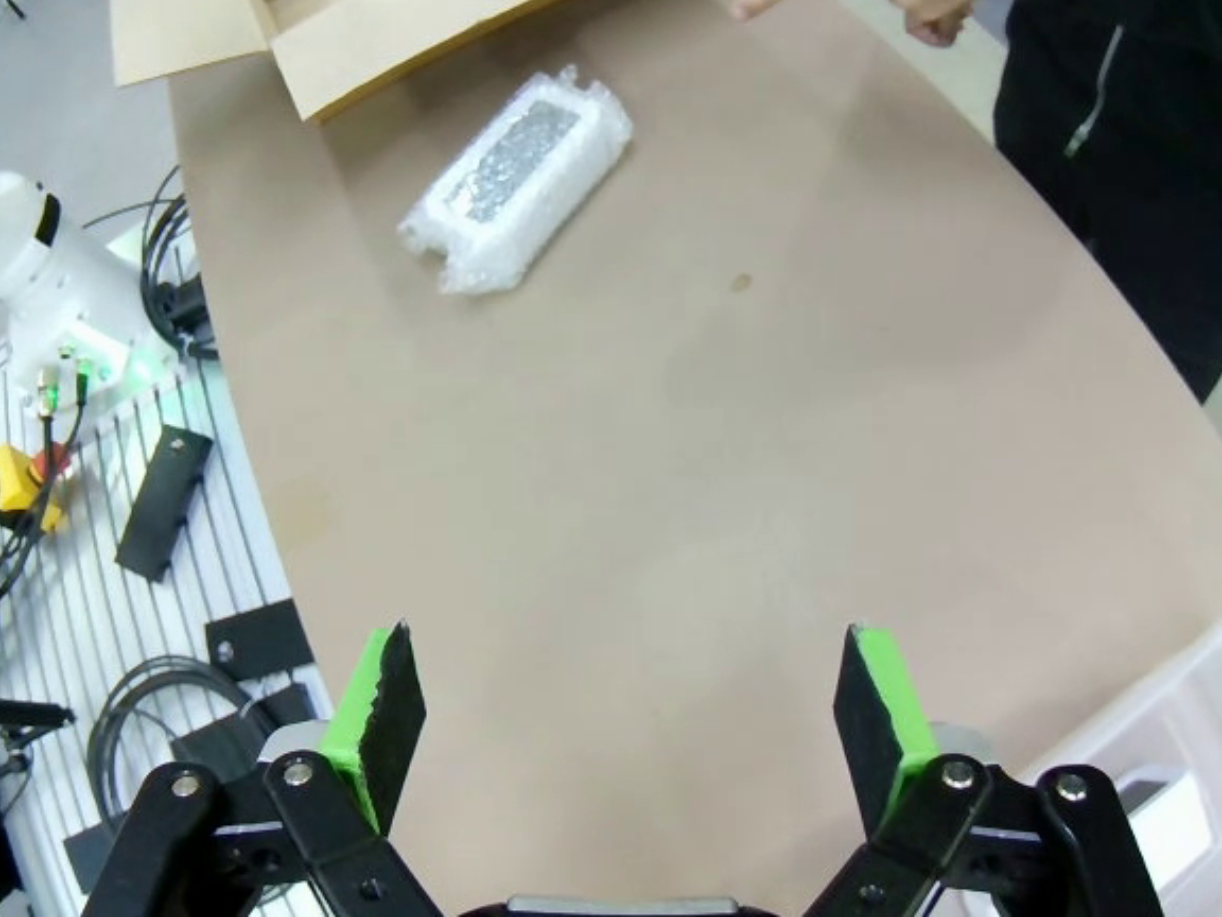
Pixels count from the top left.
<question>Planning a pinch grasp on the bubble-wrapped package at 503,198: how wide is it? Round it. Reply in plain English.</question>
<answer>Something like 0.08 meters.</answer>
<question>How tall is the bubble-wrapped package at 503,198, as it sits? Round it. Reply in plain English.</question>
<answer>It stands 0.06 meters high.</answer>
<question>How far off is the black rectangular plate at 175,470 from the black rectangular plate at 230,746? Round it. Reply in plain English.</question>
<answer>It's about 0.26 meters.</answer>
